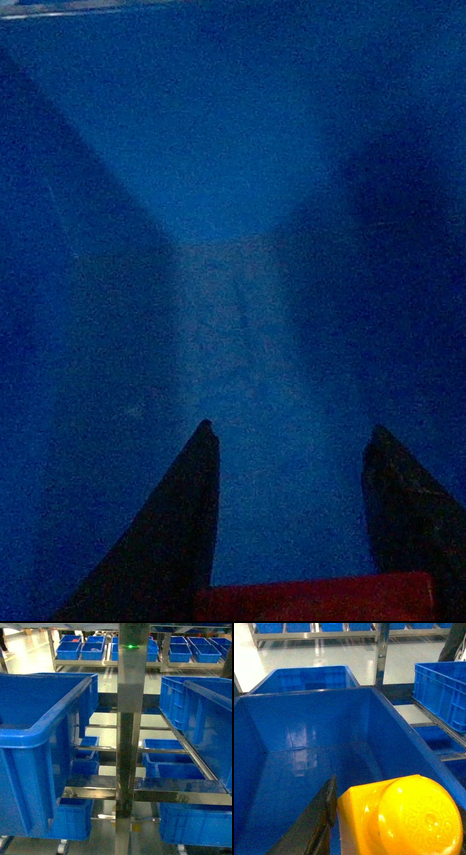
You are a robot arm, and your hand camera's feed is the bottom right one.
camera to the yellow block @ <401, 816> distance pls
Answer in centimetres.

Close to 6.0 centimetres.

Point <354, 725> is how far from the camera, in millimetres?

I'd estimate 578 millimetres.

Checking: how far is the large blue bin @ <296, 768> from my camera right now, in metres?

Maybe 0.518 metres.

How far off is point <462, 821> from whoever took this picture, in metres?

Point <462, 821> sits about 0.063 metres away.

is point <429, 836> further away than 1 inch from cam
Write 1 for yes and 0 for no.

1

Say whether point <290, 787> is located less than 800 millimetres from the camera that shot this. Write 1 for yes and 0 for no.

1

